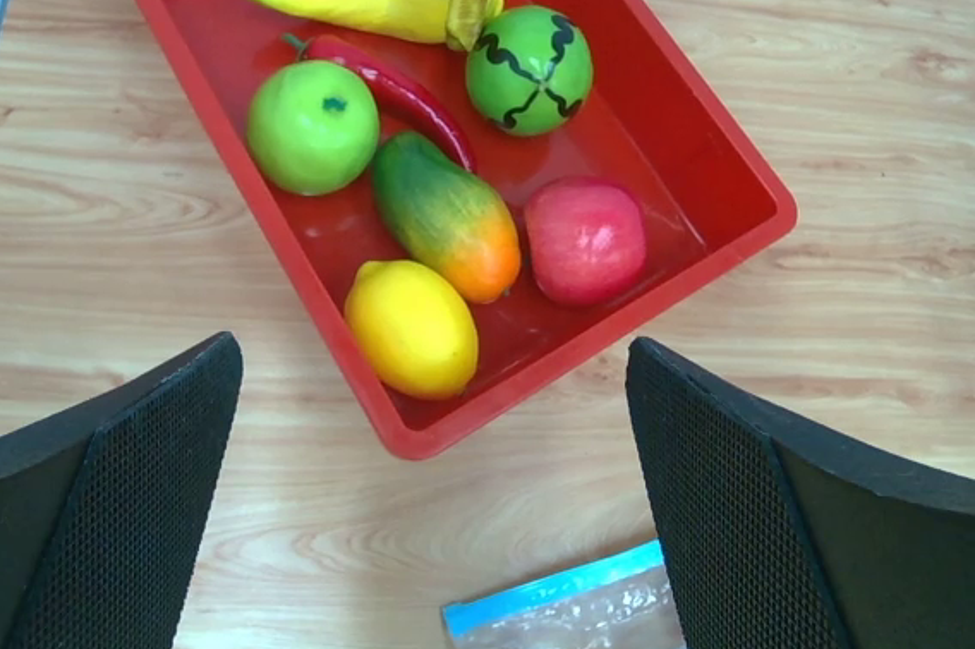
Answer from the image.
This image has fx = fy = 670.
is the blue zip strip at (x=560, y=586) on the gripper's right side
yes
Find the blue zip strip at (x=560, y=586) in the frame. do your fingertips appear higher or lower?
higher
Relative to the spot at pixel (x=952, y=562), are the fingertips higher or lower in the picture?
higher
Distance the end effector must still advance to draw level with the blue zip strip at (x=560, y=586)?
1.0 in
